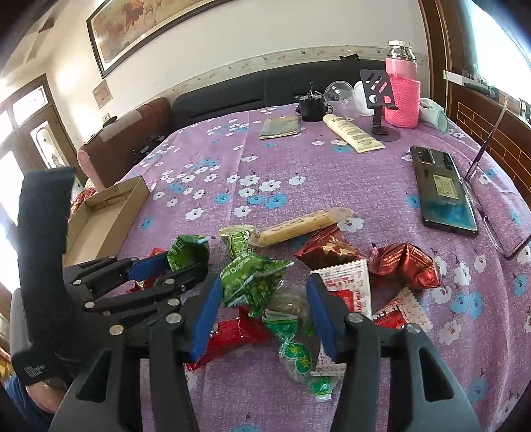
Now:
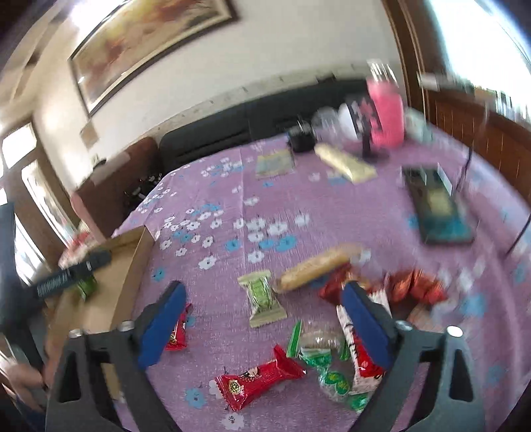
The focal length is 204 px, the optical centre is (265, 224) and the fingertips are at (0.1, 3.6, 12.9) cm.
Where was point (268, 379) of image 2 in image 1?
[228, 339]
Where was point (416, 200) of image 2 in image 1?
[420, 179]
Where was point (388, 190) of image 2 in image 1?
[393, 165]
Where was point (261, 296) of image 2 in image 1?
[240, 249]
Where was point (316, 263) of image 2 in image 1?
[300, 222]
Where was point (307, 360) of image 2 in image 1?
[270, 324]
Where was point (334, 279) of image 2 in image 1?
[316, 241]
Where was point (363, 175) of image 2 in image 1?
[369, 146]
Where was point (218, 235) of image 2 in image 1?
[210, 188]
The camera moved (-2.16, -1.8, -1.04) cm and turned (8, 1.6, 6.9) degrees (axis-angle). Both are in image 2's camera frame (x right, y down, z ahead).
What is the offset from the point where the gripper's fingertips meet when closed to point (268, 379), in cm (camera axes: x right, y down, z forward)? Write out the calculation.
Match in image 1: (228, 339)
Lens distortion: too large to triangulate
Depth by eye: about 11.8 cm
Right of the camera: about 0.3 cm
Down from the camera: about 11.4 cm
Offset = (right, down, depth) - fingertips = (0.3, 11.4, 11.8) - (0.1, 3.6, 12.9) = (0.2, 7.8, -1.1) cm
If I closed now, would that point be between the fingertips? no
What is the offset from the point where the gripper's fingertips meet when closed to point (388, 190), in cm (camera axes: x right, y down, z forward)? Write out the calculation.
Match in image 1: (393, 165)
Lens distortion: too large to triangulate
Depth by eye: about 25.4 cm
Right of the camera: about 17.8 cm
Down from the camera: about -4.9 cm
Offset = (right, down, depth) - fingertips = (17.8, -4.9, 25.4) - (0.1, 3.6, 12.9) = (17.7, -8.5, 12.5) cm
If I closed now, would that point be between the fingertips? no
